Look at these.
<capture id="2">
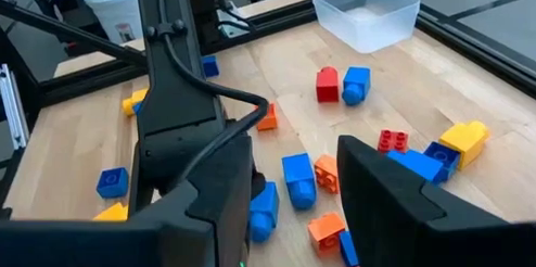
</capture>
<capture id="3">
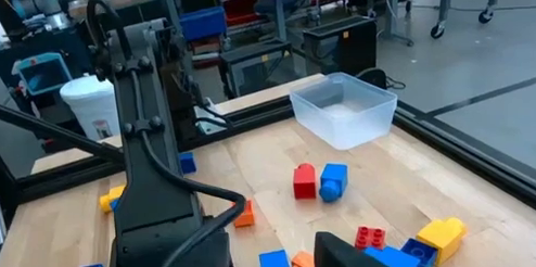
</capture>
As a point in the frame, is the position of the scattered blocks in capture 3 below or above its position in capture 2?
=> below
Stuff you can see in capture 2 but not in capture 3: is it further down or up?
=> down
